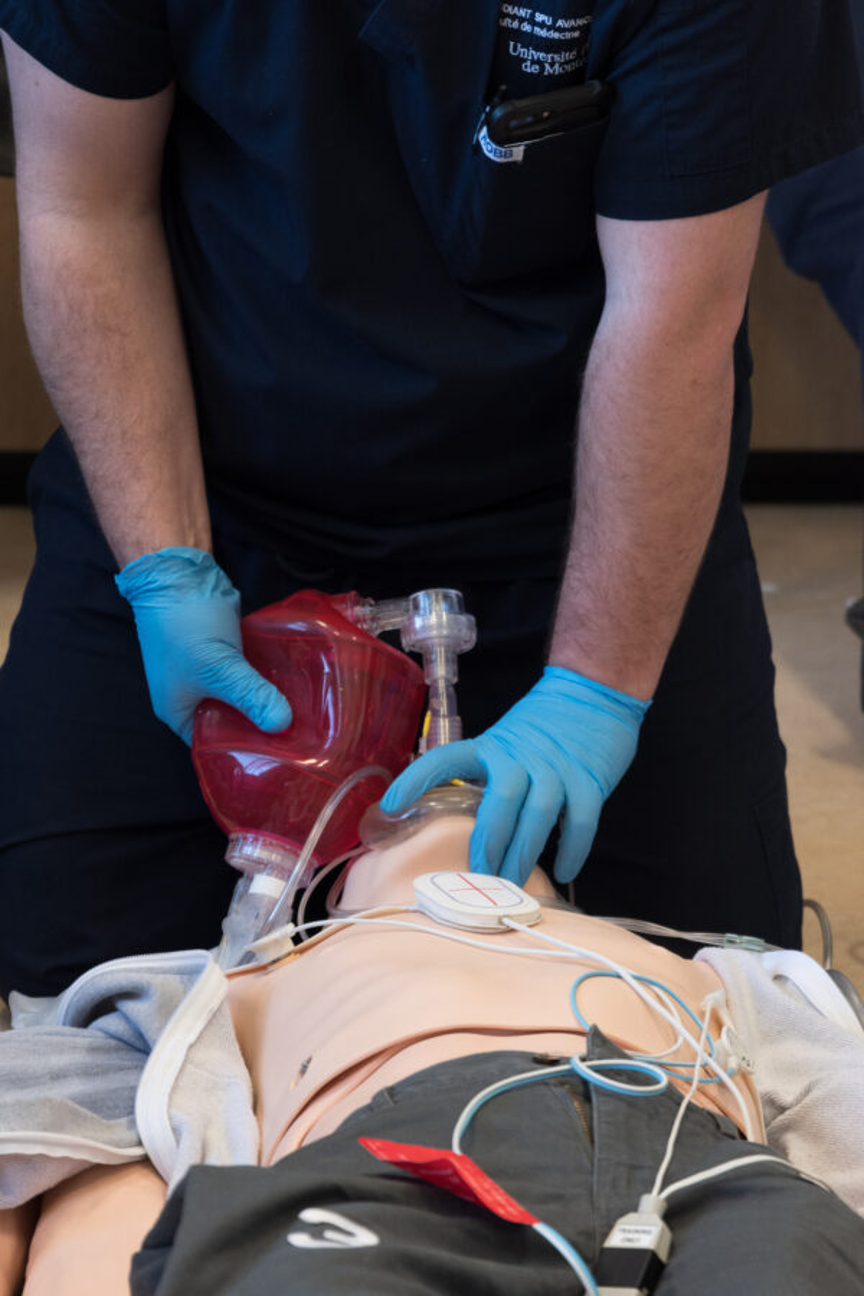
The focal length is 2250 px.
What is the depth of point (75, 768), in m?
1.78
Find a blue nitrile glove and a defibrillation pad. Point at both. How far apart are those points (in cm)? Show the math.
Blue nitrile glove: pixel (537, 774), depth ≈ 156.8 cm
Defibrillation pad: pixel (474, 900), depth ≈ 139.2 cm
Difference in the image plane ≈ 8.3 cm
Depth difference = 156.8 − 139.2 = 17.6 cm
Distance = √(difference in the image plane² + depth difference²) = √(8.3² + 17.6²) = 19.5 cm
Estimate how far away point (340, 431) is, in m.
1.74
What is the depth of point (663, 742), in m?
1.86
